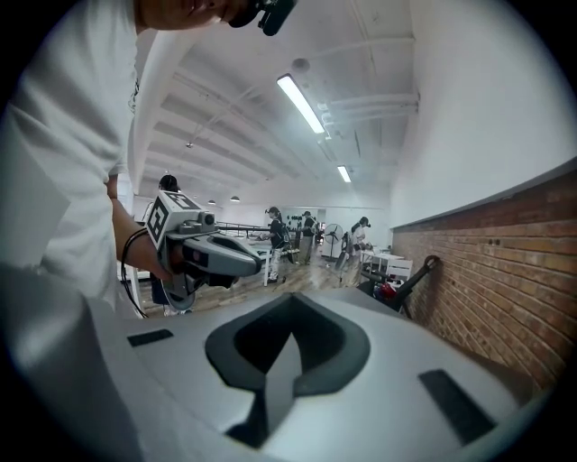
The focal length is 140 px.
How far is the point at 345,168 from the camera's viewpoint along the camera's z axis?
338.7 centimetres

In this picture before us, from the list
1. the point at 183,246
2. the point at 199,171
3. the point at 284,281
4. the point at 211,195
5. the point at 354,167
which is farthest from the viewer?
the point at 211,195

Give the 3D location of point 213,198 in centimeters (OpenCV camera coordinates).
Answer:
(-360.3, -127.4, 558.3)

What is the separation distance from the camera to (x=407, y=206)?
1.999 metres

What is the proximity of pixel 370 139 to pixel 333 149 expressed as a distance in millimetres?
876

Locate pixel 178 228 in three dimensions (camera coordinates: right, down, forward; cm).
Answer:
(-16.4, 0.4, 16.1)

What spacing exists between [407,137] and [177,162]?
693.4cm

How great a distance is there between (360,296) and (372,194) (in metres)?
4.818

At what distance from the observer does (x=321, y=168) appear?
475.9cm

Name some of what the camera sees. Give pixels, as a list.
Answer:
- people (275, 226)

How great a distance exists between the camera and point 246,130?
2977 mm

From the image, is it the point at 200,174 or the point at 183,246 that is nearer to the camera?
the point at 183,246

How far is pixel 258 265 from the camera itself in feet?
0.534

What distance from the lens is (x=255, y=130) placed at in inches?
116.65

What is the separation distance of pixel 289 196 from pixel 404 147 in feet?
13.860

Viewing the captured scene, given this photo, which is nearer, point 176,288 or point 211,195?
point 176,288

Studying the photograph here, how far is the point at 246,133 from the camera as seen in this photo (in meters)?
3.101

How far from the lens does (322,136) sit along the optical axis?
222.7 centimetres
